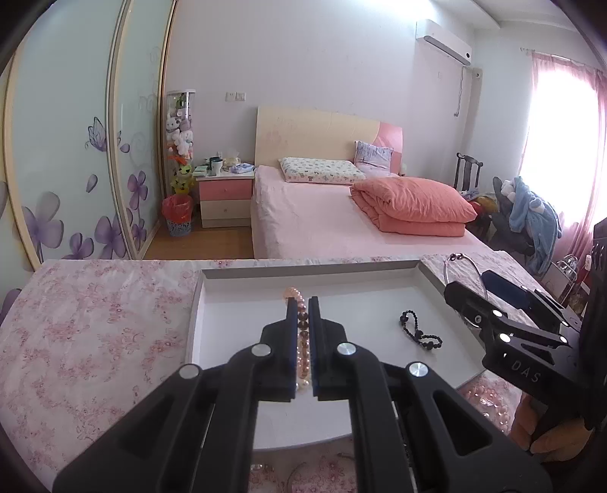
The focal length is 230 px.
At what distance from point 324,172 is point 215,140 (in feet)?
3.37

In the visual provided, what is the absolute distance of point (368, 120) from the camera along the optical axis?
1966 millimetres

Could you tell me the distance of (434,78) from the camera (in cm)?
183.7

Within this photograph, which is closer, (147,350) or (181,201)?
(147,350)

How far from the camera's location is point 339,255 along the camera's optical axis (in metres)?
0.97

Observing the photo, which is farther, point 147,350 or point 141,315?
point 141,315

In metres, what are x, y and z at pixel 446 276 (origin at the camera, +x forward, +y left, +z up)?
(0.364, -0.261, -0.053)

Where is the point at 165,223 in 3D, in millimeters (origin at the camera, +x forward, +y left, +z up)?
(1841, 1235, 220)

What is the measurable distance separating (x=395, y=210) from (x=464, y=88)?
2624 mm

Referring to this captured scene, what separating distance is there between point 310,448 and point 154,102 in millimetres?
2186

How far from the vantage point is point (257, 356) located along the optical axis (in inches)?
2.90

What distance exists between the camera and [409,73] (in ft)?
5.85

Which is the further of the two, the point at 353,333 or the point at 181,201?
the point at 181,201

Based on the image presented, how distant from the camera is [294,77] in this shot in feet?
5.48

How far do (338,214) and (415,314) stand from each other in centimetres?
107.3

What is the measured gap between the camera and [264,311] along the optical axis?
26.7 centimetres

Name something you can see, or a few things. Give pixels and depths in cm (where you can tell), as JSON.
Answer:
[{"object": "pink pearl bracelet", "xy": [303, 341]}, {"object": "bed", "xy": [322, 220], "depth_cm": 121.9}, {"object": "nightstand", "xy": [225, 197], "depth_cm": 176.8}, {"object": "white tray", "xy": [242, 280], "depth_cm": 28.5}]

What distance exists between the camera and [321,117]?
6.133 feet
